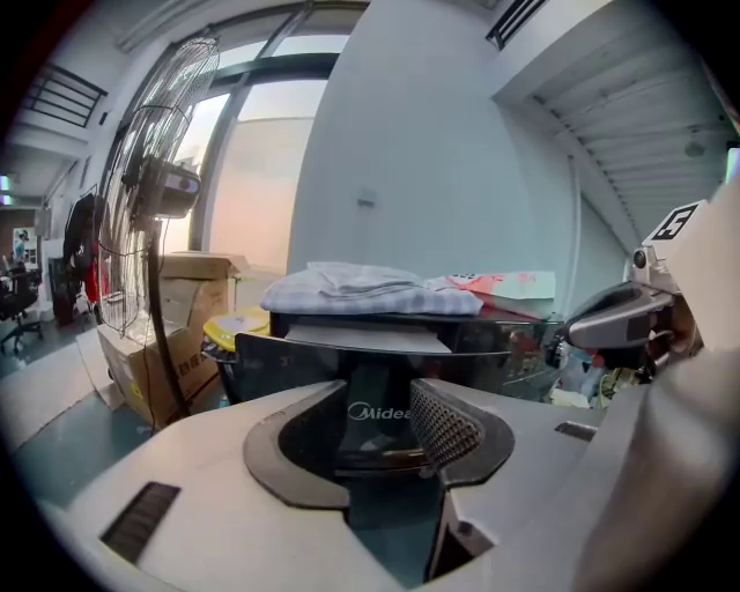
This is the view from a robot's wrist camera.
more distant: pixel (x=275, y=167) or the detergent drawer at pixel (x=367, y=338) ... pixel (x=275, y=167)
camera-to-folded checked cloth at pixel (x=370, y=288) distance ... 16 centimetres
pixel (x=228, y=226) z-depth ... 109 centimetres
pixel (x=445, y=389) depth value ... 8 centimetres
less depth (pixel (x=300, y=352) vs pixel (x=471, y=207)) ... pixel (x=300, y=352)
depth of pixel (x=324, y=162) ... 78 centimetres
